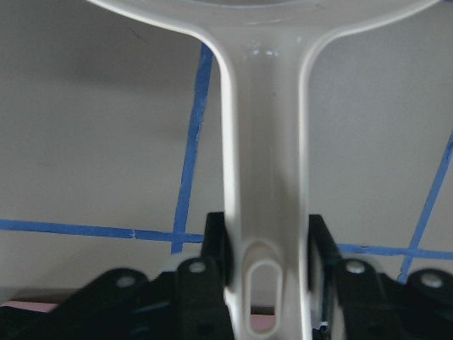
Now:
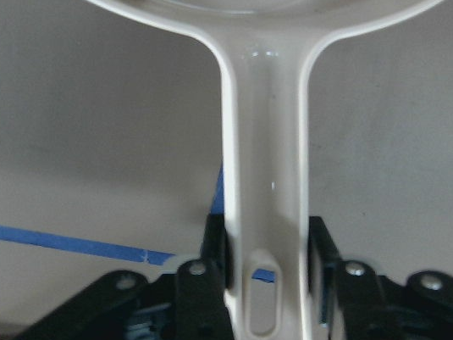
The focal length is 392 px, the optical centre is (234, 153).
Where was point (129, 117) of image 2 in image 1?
[111, 135]
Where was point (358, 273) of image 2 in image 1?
on the gripper
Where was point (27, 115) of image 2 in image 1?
[33, 141]
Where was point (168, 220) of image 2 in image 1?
[147, 207]
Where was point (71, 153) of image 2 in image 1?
[69, 165]
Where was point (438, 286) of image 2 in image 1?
on the gripper
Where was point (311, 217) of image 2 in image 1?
on the gripper
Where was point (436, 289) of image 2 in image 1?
on the gripper
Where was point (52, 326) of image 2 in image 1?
on the gripper
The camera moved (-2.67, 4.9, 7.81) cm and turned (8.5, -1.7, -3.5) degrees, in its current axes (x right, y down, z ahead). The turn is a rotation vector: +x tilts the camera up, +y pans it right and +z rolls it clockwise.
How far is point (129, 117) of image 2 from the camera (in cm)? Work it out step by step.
Same point in image 1: (111, 135)
Lens distortion: small
With the camera's turn undone = (111, 135) rotated by (-8.5, 1.7, 3.5) degrees = (123, 186)
Disparity in y = 186 − 117 = 69 px
Pixels from centre = 186 − 153 = 33 px
Depth = (focal length × move down − pixels from centre × move ahead) ÷ disparity = (392 × 4.9 − 33 × 7.81) ÷ 69 = (1920.8 − 257.73) ÷ 69 = 1663.07 ÷ 69 = 24.1 cm
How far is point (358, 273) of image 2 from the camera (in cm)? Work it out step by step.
Same point in image 1: it moves with the camera, so can't triangulate
Estimated depth ≈ 10.5 cm
